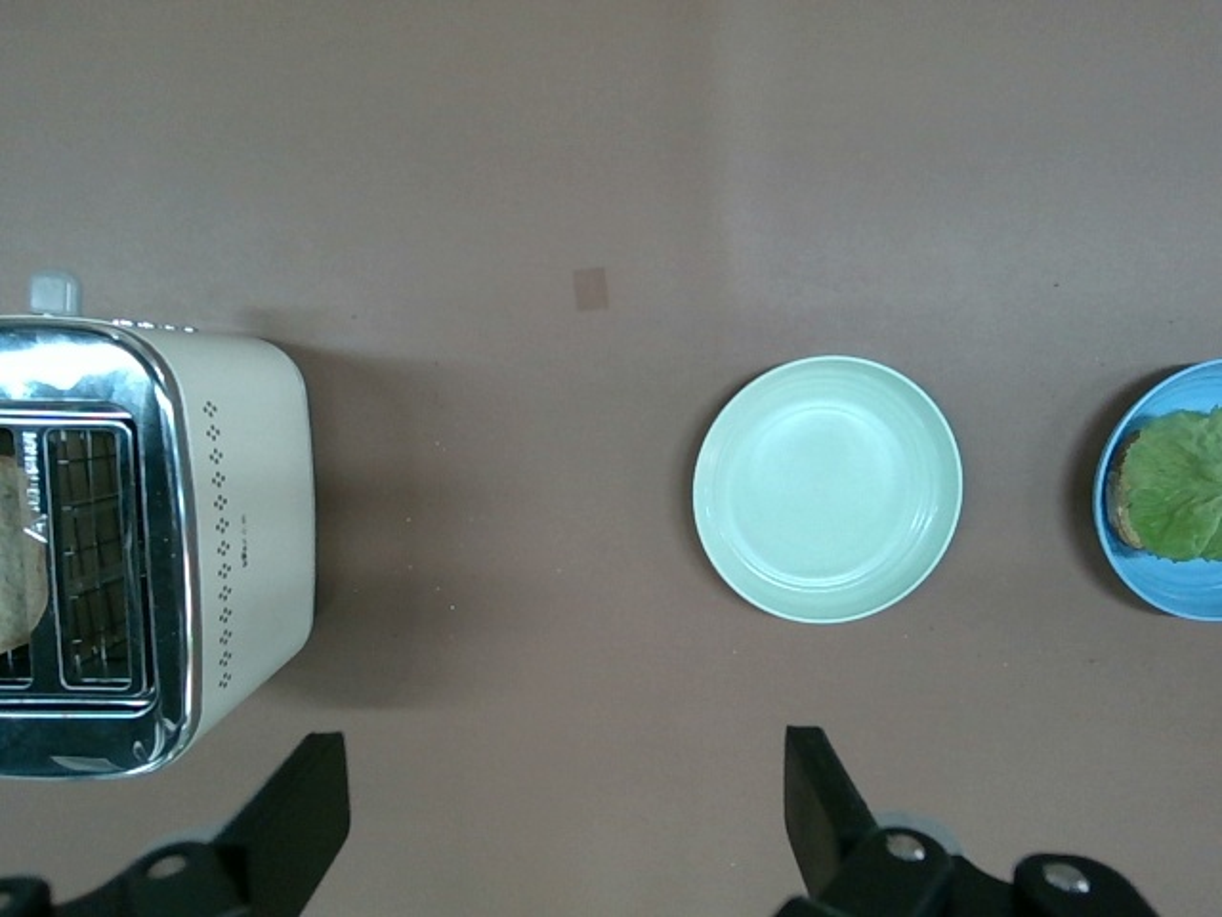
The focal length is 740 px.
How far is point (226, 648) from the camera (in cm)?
42.4
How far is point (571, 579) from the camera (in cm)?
57.2
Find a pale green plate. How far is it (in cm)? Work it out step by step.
Location: (829, 593)
Endpoints: (692, 490), (963, 490)
Size in pixels = 963 − 692 = 271 px
Real size ≈ 20.1 cm
Distance = focal length × real size / size in pixels = 740 × 20.1 / 271 = 54.9 cm
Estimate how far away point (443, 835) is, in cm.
59.7
